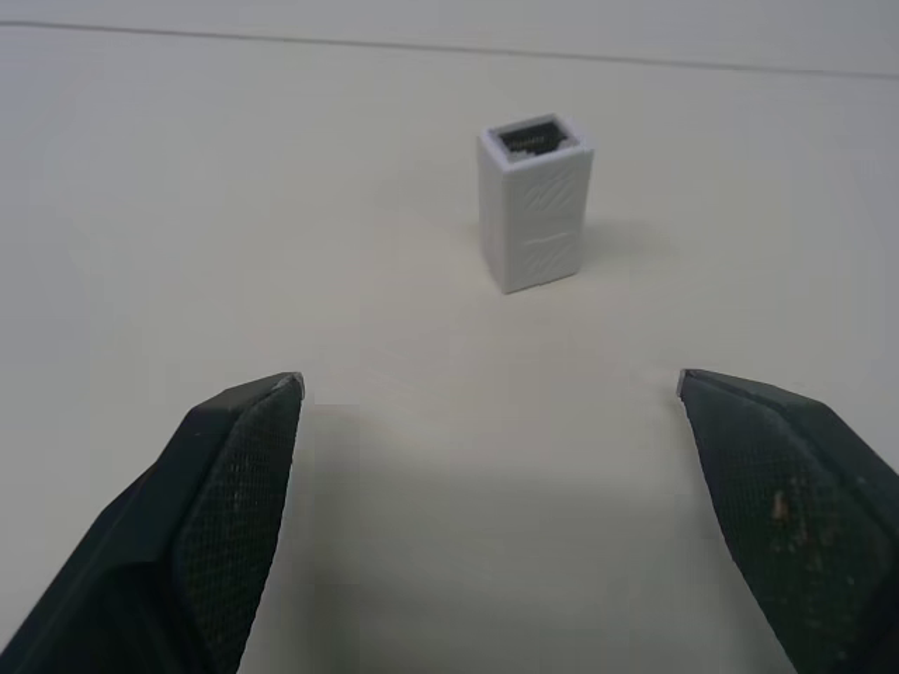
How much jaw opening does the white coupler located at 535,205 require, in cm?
The white coupler located at 535,205 is approximately 2.2 centimeters in width.

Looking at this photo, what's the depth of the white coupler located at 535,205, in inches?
The white coupler located at 535,205 sits 4.3 inches from the camera.

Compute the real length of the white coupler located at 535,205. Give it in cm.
The longest measurement of the white coupler located at 535,205 is around 3.6 centimeters.

